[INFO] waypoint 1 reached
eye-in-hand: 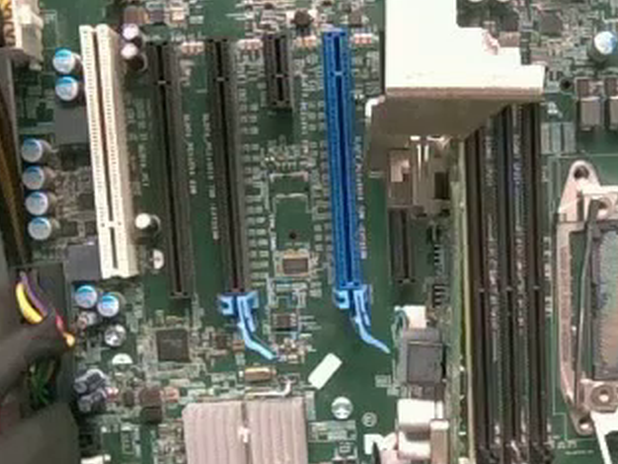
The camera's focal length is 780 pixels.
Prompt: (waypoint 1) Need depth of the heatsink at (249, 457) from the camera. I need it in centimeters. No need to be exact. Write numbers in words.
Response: Twenty-eight centimetres

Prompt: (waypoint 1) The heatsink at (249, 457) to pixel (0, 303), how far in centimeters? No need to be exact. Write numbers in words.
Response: Ten centimetres

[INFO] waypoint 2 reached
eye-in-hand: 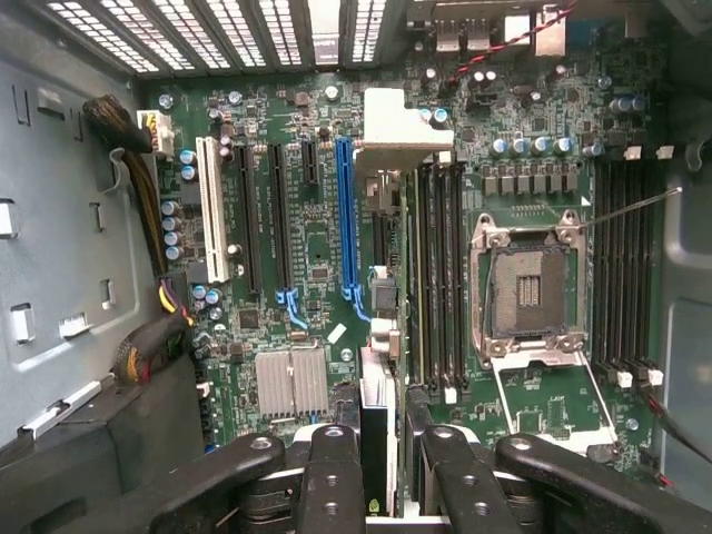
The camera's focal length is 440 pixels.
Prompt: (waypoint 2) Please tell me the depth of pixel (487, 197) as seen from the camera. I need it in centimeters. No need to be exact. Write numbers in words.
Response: Twenty-eight centimetres

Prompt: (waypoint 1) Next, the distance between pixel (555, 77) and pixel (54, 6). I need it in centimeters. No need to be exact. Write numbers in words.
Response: Eighteen centimetres

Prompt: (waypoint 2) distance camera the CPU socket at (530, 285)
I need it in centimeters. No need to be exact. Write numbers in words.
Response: Twenty-nine centimetres

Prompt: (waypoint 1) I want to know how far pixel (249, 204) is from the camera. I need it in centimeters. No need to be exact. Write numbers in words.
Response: Twenty-nine centimetres

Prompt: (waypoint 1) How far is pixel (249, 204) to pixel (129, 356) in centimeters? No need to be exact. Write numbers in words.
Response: Seven centimetres

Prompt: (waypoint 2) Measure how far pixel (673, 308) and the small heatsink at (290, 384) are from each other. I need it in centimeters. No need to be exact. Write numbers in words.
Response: Twenty-six centimetres

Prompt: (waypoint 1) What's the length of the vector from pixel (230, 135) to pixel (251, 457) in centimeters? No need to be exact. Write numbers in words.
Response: Twelve centimetres

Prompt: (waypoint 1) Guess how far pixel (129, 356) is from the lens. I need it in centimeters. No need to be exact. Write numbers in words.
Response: Twenty-nine centimetres

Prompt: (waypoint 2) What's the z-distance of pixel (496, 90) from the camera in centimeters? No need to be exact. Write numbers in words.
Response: Twenty-seven centimetres

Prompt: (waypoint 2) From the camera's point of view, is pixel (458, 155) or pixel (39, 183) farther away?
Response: Pixel (458, 155)

